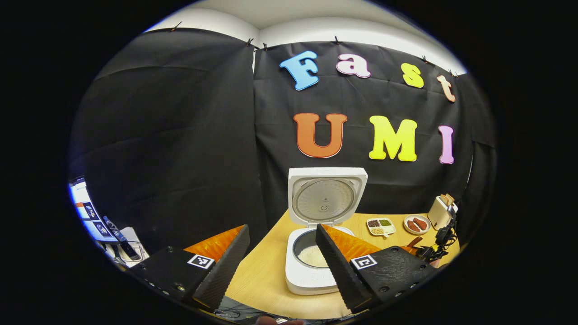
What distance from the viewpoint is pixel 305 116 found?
0.796 m

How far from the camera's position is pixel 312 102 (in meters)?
0.770

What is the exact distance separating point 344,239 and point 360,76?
955 mm

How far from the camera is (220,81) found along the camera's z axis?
622 mm

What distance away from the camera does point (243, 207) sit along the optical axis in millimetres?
815

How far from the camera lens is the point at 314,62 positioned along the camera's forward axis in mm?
711

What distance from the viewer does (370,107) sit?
2.232 ft

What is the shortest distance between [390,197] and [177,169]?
1165 mm

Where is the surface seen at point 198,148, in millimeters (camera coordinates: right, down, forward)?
(-429, -82, 594)

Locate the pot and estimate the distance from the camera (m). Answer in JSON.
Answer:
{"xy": [313, 255], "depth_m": 0.387}

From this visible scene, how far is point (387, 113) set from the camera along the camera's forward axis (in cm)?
65.3

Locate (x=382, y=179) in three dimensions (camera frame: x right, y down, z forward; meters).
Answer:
(0.557, 0.108, 0.717)

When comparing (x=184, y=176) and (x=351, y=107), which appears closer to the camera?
(x=184, y=176)

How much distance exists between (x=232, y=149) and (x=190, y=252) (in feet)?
2.434

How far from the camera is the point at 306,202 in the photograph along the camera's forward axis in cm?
41.2

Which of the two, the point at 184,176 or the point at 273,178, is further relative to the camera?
the point at 273,178

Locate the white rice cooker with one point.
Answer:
[311, 275]

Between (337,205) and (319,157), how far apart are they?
0.442m

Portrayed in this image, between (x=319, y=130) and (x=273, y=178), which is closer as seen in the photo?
(x=319, y=130)
